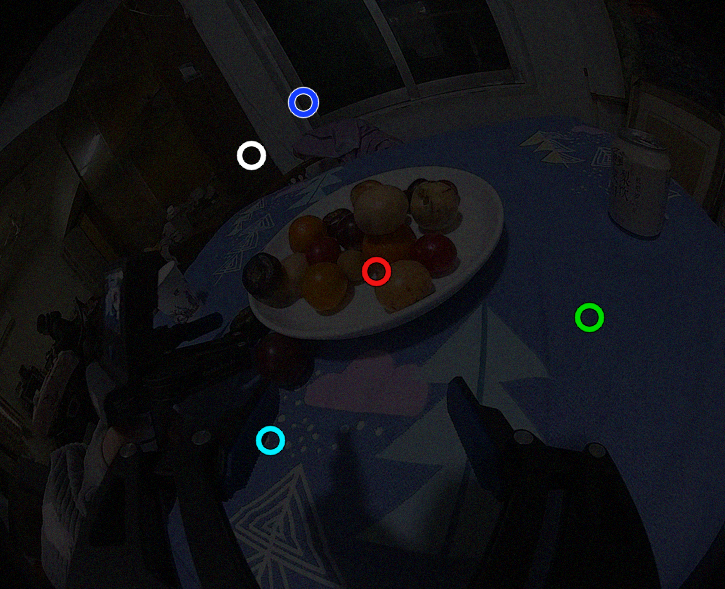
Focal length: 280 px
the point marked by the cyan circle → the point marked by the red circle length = 15.6 centimeters
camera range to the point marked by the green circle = 14.3 centimeters
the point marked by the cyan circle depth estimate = 18.2 centimeters
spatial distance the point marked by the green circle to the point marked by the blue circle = 155.5 centimeters
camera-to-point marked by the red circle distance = 22.6 centimeters
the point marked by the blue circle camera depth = 114.5 centimeters
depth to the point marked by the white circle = 115.9 centimeters
